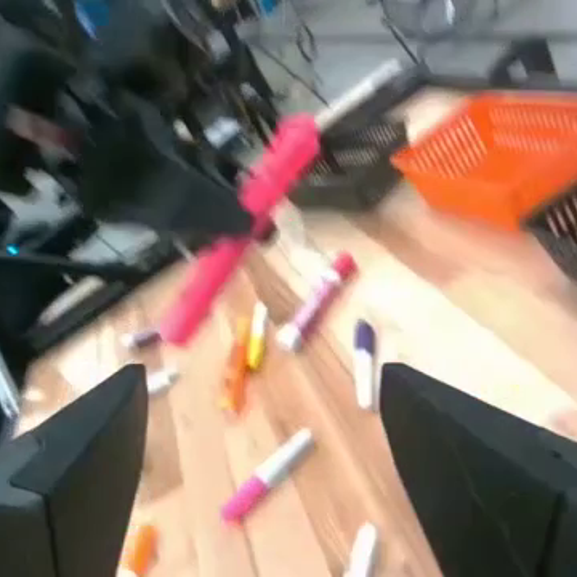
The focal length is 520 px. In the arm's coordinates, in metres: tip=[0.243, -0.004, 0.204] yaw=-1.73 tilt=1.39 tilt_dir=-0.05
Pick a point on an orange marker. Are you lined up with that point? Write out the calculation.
Orange marker: at (234, 395)
Spot straight below the gripper: below the image
Gap right in the image ~ -0.124 m
Gap up in the image ~ 0.267 m
Image right, in the arm's axes = (cos(yaw), sin(yaw)) = (cos(-1.73), sin(-1.73)) = (-0.159, -0.987)
Image up, in the arm's axes = (-sin(yaw), cos(yaw)) = (0.987, -0.159)
Move = gap right * image right + gap up * image up = -0.124 * (-0.159, -0.987) + 0.267 * (0.987, -0.159) = (0.283, 0.080) m
New position = tip + move = (0.243, -0.004) + (0.283, 0.080) = (0.526, 0.076) m
Distance to move = sqrt(0.283**2 + 0.080**2) = 0.294 m
Lined up (within 0.02 m)? 0.294 >= 0.02, so no
